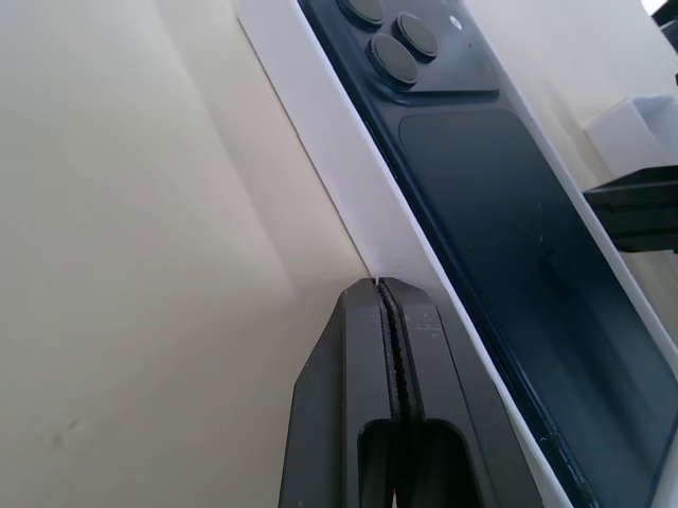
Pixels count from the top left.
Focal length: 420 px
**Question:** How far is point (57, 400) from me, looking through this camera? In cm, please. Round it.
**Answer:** 7 cm

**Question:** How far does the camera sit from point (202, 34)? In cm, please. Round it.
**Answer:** 12 cm

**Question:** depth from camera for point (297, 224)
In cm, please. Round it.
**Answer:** 10 cm

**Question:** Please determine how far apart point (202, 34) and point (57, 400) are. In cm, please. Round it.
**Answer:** 10 cm

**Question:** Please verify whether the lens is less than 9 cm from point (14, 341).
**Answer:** yes

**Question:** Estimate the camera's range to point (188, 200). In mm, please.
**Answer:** 93 mm

